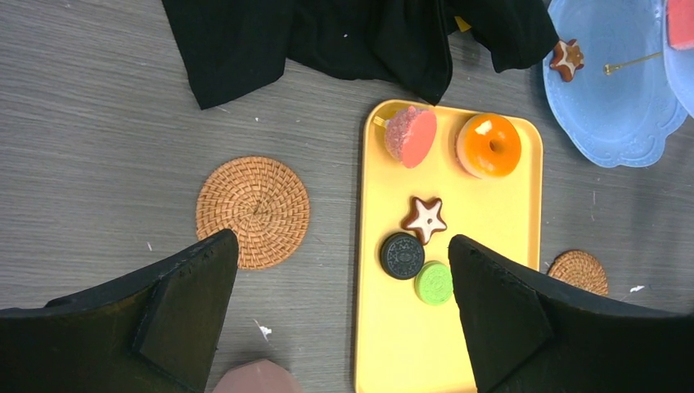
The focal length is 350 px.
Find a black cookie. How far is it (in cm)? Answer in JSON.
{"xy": [401, 249], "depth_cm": 34.1}
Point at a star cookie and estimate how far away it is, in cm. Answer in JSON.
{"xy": [422, 221], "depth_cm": 35.2}
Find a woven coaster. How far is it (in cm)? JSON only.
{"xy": [254, 196], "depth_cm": 30.5}
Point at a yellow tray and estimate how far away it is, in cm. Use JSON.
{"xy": [411, 356], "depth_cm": 36.0}
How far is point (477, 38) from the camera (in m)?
0.37
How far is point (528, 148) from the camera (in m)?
0.41
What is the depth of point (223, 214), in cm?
29.7
